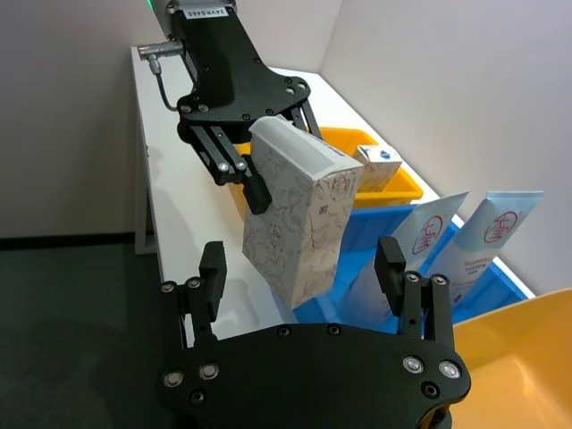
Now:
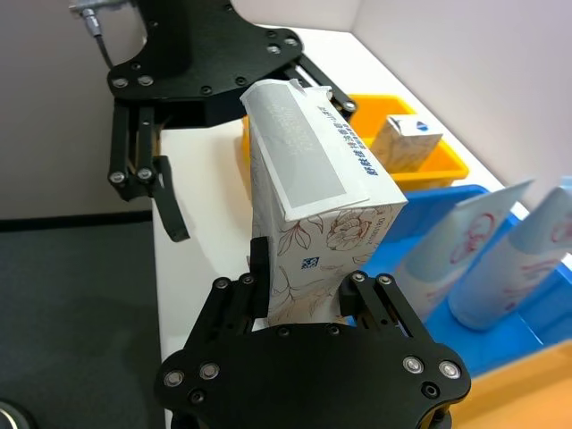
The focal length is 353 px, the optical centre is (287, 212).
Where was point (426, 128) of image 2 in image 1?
[388, 156]
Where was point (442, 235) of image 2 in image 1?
[407, 231]
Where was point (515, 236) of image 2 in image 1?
[458, 238]
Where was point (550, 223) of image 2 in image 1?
[482, 227]
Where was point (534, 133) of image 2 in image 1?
[472, 164]
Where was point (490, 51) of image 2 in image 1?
[436, 96]
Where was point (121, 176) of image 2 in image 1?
moved
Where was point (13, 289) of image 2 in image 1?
out of view
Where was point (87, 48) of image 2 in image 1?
[71, 74]
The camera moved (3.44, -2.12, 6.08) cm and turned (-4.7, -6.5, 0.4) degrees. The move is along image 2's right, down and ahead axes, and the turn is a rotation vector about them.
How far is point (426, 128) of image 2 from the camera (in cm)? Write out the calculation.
Same point in image 1: (388, 156)
Lens distortion: small
With the camera's turn undone = (388, 156) rotated by (4.7, 6.5, -0.4) degrees = (435, 122)
Disparity in x = 435 - 426 = 9 px, too small to triangulate
Depth by eye ≈ 39.2 cm
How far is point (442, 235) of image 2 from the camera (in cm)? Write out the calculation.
Same point in image 1: (407, 231)
Lens distortion: small
With the camera's turn undone = (407, 231) rotated by (4.7, 6.5, -0.4) degrees = (454, 201)
Disparity in y = 201 - 235 = -34 px
Pixels from centre = 201 - 212 = -11 px
Depth = (focal length × move down - pixels from centre × move ahead) / disparity = (353 × (-2.12) - (-11) × 6.08) / (-34) = (-748.36 - (-66.88)) / (-34) = -681.48 / (-34) = 20.0 cm
